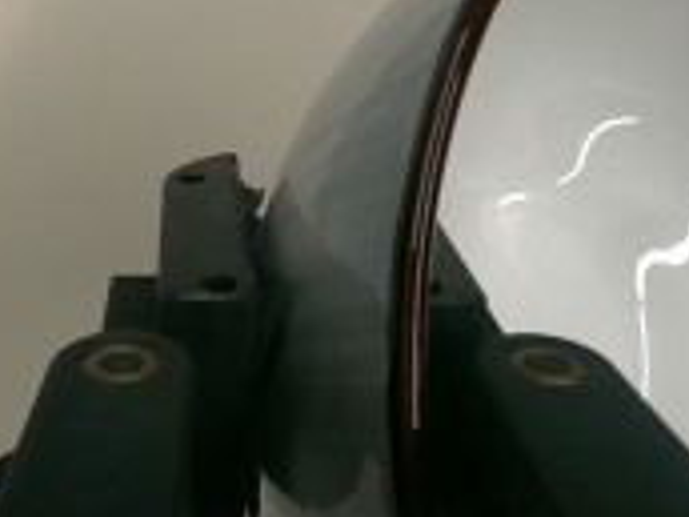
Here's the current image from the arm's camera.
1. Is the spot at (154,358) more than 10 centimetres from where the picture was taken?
no
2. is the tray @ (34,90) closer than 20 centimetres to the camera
yes
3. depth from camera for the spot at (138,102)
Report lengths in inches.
roughly 6.7 inches
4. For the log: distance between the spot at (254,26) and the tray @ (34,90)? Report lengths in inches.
roughly 1.9 inches
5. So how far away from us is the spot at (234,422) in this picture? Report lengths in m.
roughly 0.084 metres
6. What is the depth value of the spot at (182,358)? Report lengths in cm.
roughly 7.6 centimetres
